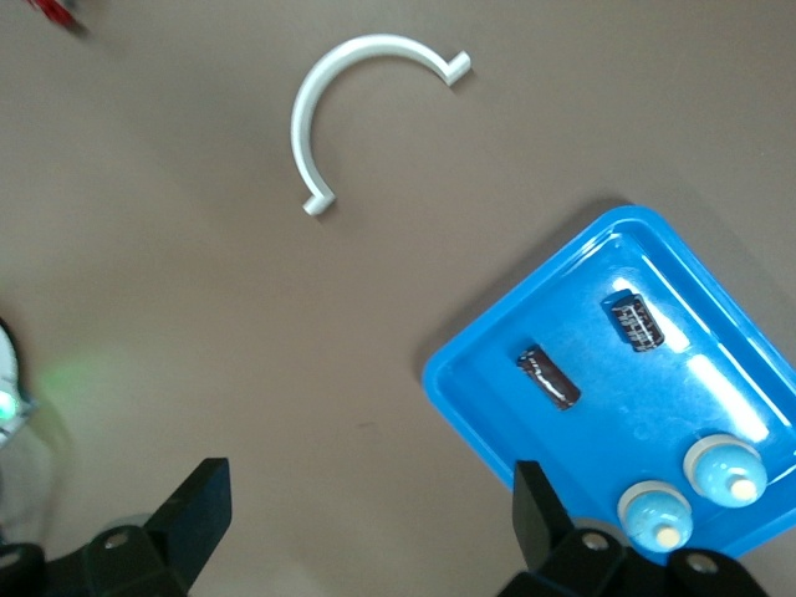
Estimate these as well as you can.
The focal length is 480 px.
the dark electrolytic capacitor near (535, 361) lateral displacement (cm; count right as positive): 13.4
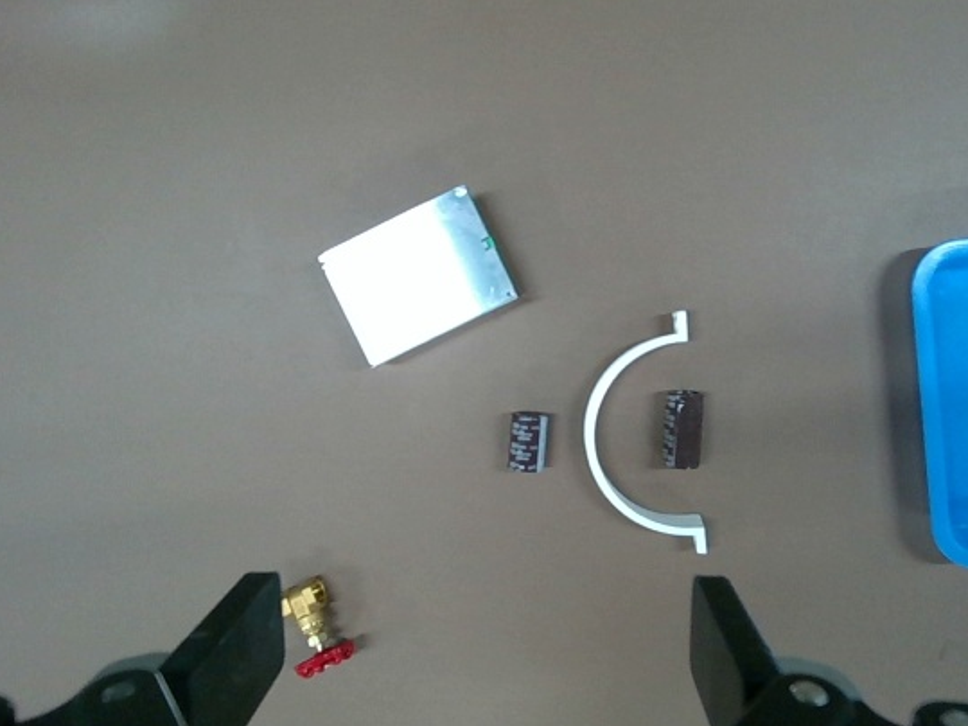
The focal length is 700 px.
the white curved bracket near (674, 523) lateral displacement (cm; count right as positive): 12.8
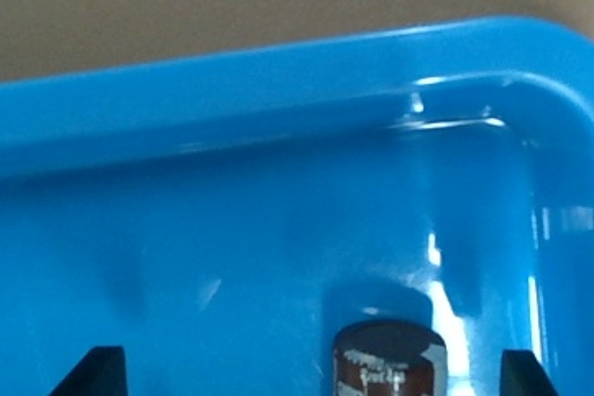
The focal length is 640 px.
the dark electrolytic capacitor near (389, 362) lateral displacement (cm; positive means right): 1.9
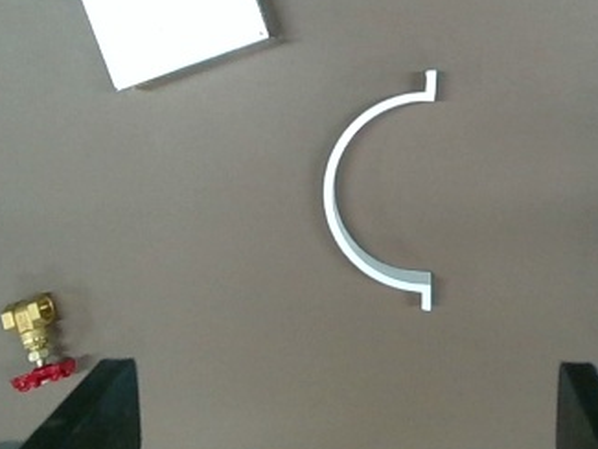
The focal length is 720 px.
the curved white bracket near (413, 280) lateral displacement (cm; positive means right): 2.7
